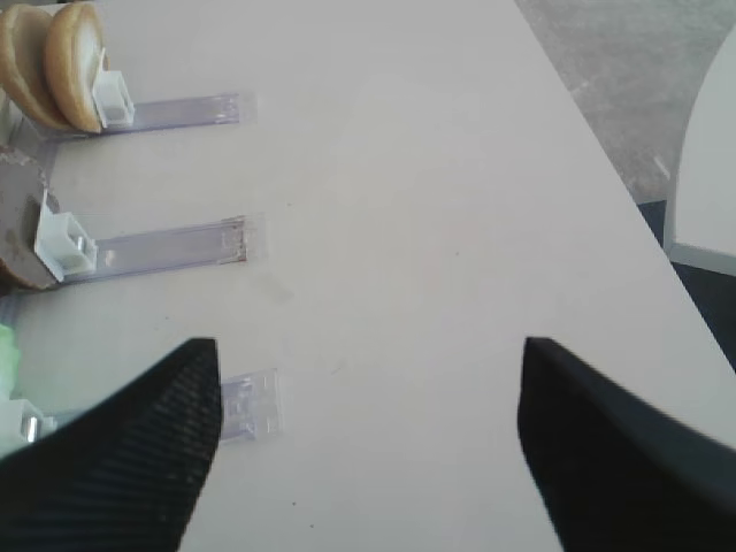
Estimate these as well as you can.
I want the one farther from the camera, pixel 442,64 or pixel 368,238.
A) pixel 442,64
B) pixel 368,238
A) pixel 442,64
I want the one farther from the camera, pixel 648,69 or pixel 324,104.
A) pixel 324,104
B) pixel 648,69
B) pixel 648,69
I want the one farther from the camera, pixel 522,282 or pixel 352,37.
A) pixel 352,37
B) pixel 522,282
A) pixel 352,37
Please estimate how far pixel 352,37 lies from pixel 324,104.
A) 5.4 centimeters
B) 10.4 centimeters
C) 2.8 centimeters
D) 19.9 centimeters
B) 10.4 centimeters
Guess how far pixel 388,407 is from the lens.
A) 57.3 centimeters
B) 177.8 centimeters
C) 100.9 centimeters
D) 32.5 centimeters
D) 32.5 centimeters
